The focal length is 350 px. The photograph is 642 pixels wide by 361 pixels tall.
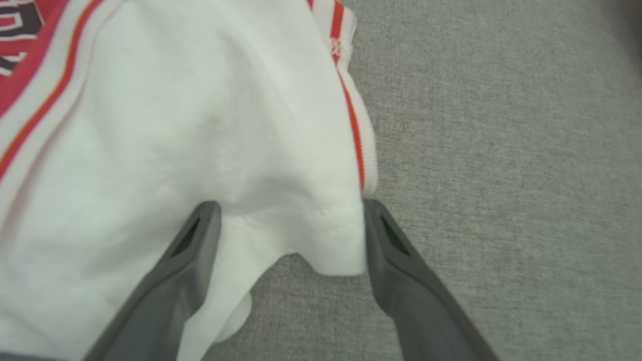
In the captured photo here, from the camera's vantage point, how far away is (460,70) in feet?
0.54

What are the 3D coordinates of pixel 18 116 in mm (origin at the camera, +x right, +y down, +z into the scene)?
(-75, -16, 77)

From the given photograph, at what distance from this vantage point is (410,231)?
0.12 meters

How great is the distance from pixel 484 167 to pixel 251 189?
3.78 inches

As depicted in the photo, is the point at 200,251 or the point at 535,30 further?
the point at 535,30

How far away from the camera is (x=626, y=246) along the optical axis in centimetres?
14.7

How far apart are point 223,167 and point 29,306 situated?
55mm

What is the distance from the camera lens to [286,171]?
91mm

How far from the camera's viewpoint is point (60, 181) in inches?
2.93

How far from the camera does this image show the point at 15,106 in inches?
3.07

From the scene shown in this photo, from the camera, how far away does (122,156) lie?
7.9 cm

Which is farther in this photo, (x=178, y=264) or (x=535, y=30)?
(x=535, y=30)

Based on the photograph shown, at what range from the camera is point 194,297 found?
7.8 cm

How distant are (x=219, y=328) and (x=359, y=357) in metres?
0.04

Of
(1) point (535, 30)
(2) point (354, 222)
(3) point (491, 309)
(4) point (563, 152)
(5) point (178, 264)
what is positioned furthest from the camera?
(1) point (535, 30)

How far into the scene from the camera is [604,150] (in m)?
0.17

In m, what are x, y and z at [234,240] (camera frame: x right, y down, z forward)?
(-0.026, 0.018, 0.101)

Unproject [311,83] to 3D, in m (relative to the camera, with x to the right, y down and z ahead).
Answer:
(-0.003, -0.027, 0.098)

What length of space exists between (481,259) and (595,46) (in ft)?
0.51

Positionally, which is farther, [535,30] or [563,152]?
[535,30]

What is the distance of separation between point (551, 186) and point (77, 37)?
0.17m

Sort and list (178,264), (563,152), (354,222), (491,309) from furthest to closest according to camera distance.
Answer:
1. (563,152)
2. (491,309)
3. (354,222)
4. (178,264)

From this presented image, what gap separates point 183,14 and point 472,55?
0.441 ft
